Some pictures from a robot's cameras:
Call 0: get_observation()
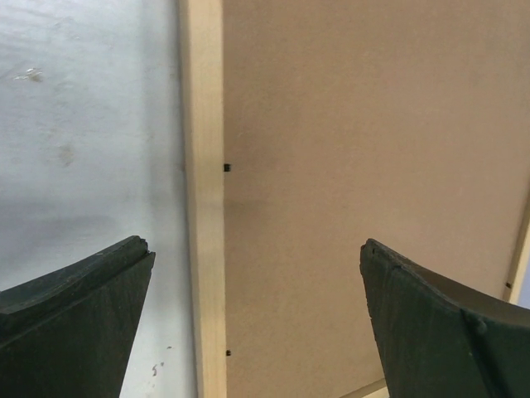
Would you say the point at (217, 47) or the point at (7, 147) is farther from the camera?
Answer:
point at (217, 47)
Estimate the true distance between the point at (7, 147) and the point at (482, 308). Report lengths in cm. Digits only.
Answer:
16.5
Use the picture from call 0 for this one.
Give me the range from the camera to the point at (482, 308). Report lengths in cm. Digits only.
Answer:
7.6
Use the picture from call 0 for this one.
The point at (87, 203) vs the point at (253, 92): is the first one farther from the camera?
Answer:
no
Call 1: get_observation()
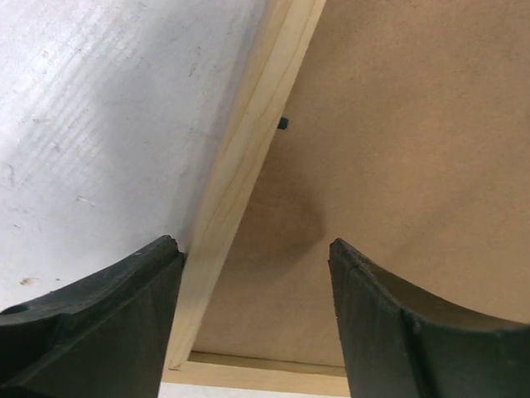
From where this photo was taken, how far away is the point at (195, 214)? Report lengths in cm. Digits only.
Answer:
14.9
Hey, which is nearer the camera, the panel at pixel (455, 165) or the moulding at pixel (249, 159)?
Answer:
moulding
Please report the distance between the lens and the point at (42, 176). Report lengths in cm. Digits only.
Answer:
13.0
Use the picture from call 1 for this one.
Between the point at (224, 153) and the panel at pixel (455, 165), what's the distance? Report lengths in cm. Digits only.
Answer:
10.6
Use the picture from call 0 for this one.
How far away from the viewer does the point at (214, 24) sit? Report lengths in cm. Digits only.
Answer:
16.8
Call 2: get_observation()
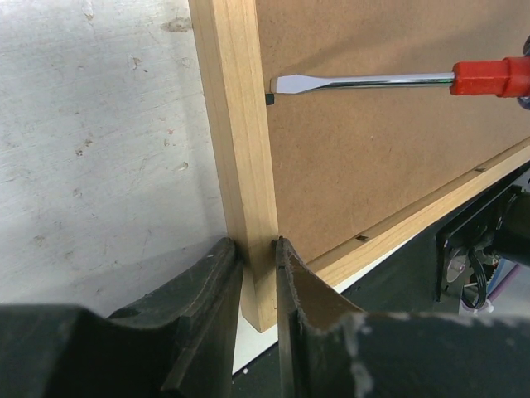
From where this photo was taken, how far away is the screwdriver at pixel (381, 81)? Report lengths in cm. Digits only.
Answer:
14.6
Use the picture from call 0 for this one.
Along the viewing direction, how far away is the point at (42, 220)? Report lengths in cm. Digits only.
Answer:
15.3
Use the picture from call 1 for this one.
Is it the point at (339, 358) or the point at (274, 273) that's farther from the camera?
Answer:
point at (339, 358)
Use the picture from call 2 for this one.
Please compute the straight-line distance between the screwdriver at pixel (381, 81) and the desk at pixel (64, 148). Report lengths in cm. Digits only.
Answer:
11.8
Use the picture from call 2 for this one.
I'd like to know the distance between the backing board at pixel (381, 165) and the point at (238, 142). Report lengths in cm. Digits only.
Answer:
10.1
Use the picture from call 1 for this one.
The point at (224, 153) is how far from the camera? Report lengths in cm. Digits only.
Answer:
12.9
